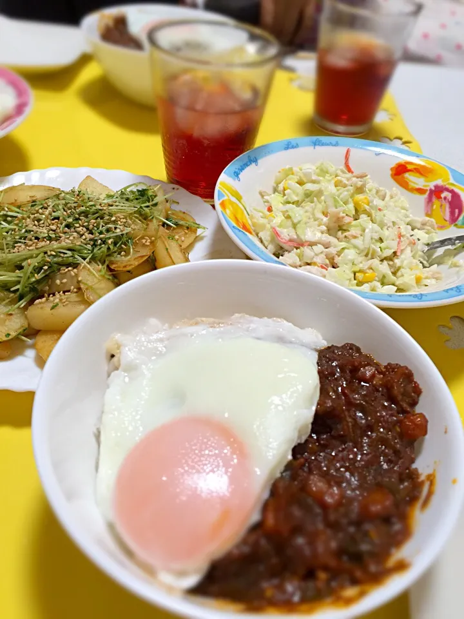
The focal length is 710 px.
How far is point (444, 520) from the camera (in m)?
0.242
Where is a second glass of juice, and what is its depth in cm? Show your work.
Position in the image: (209, 95)
Endpoints: (194, 193), (220, 22)
Span in pixels = √((220 − 194)² + (193 − 22)²) = 173 px
Real span ≈ 10.0 cm
Distance from the camera = focal length × real span ÷ span in pixels = 710 × 10.0 ÷ 173 = 41.0 cm
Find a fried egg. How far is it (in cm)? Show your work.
Position in the image: (200, 434)
Endpoints: (138, 558), (260, 318)
Span in pixels = √((260 − 138)² + (558 − 318)²) = 269 px
Real span ≈ 10.0 cm
Distance from the camera = focal length × real span ÷ span in pixels = 710 × 10.0 ÷ 269 = 26.4 cm
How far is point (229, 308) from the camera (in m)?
0.317
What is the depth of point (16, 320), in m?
0.321
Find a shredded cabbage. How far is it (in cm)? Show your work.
Position in the image: (346, 229)
Endpoints: (261, 195), (440, 272)
Span in pixels = √((440 − 261)² + (272 − 195)²) = 195 px
Real span ≈ 10.6 cm
Distance from the camera = focal length × real span ÷ span in pixels = 710 × 10.6 ÷ 195 = 38.6 cm
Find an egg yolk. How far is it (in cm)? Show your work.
Position in the image: (183, 493)
Endpoints: (147, 563), (222, 423)
Span in pixels = √((222 − 147)² + (563 − 423)²) = 159 px
Real span ≈ 5.6 cm
Distance from the camera = focal length × real span ÷ span in pixels = 710 × 5.6 ÷ 159 = 25.0 cm
